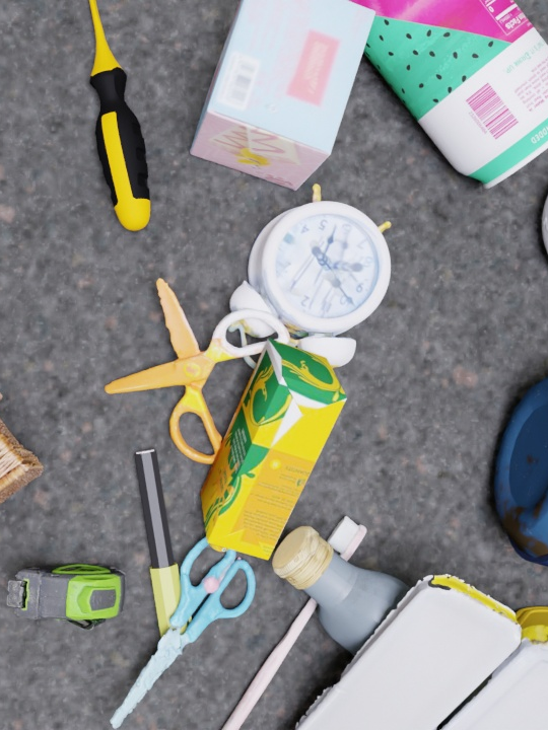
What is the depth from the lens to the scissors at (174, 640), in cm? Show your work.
Edges: (204, 537), (118, 727)
Actual size across the line of sight ≈ 13.0 cm
Size in pixels = √((204 − 118)² + (727 − 537)²) = 209 px
Focal length ≈ 930 px
Distance = focal length × actual size ÷ size in pixels = 930 × 13.0 ÷ 209 = 57.8 cm
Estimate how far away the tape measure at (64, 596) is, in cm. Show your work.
Edges: (8, 586), (123, 601)
Actual size across the line of sight ≈ 7.1 cm
Size in pixels = √((123 − 8)² + (601 − 586)²) = 116 px
Distance = focal length × actual size ÷ size in pixels = 930 × 7.1 ÷ 116 = 56.9 cm
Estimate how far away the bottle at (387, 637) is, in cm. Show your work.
Edges: (273, 555), (519, 643)
Actual size across the line of sight ≈ 16.1 cm
Size in pixels = √((519 − 273)² + (643 − 555)²) = 261 px
Distance = focal length × actual size ÷ size in pixels = 930 × 16.1 ÷ 261 = 57.4 cm
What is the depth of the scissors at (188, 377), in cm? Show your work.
Edges: (266, 308), (178, 450)
Actual size across the line of sight ≈ 10.5 cm
Size in pixels = √((266 − 178)² + (450 − 308)²) = 167 px
Distance = focal length × actual size ÷ size in pixels = 930 × 10.5 ÷ 167 = 58.5 cm
